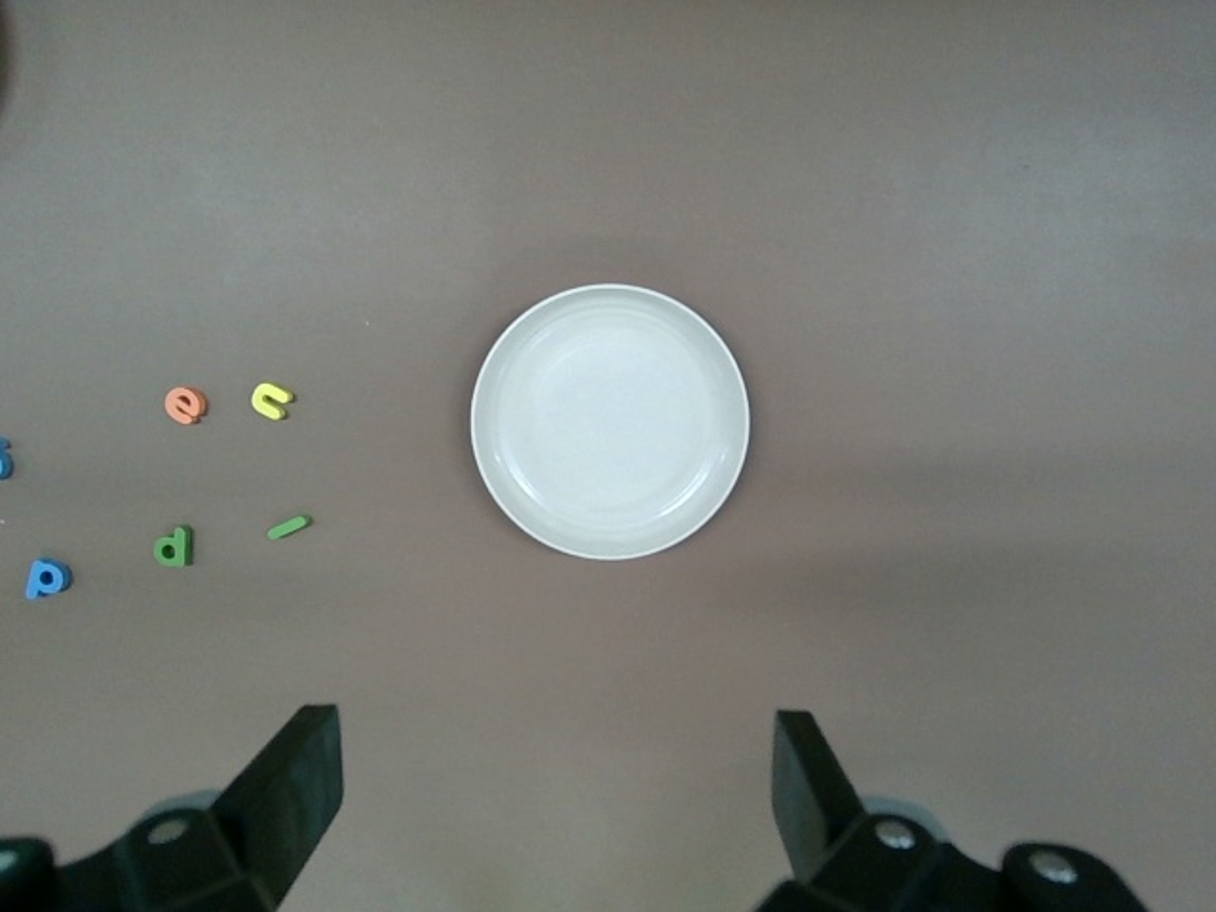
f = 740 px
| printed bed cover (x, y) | Not visible |
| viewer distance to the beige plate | 54.4 cm |
